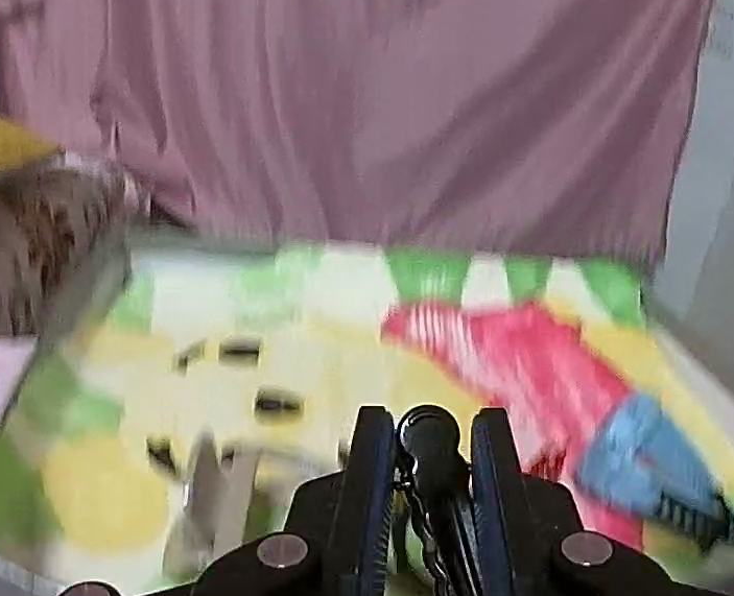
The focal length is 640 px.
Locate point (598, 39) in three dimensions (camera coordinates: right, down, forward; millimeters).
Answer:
(477, -540, 1201)

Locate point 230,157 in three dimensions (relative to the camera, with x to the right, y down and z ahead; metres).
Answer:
(-0.288, -0.289, 1.298)

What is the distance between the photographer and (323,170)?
131.7 cm

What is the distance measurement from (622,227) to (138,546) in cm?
140.5

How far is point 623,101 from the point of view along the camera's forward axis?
1264 millimetres

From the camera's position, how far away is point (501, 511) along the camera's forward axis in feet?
0.29

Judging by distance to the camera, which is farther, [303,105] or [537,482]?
[303,105]

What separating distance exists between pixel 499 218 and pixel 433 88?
32.7cm

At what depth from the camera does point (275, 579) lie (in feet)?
0.25

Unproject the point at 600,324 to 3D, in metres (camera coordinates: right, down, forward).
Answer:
(0.150, 0.018, 0.396)

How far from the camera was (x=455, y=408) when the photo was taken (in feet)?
1.03

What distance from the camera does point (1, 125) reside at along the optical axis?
0.71 meters

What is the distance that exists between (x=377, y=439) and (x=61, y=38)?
1.34 meters

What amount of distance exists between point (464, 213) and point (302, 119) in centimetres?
40.2

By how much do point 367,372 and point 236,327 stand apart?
75mm

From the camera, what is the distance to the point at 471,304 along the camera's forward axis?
0.39 m

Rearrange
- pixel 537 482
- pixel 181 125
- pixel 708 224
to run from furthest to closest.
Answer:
pixel 708 224 → pixel 181 125 → pixel 537 482

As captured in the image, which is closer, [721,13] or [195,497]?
[195,497]

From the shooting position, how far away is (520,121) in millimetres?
1280

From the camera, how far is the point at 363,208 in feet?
4.46

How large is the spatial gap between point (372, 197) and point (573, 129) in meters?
0.46

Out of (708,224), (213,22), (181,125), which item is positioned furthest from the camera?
(708,224)

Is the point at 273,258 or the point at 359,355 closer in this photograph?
the point at 359,355
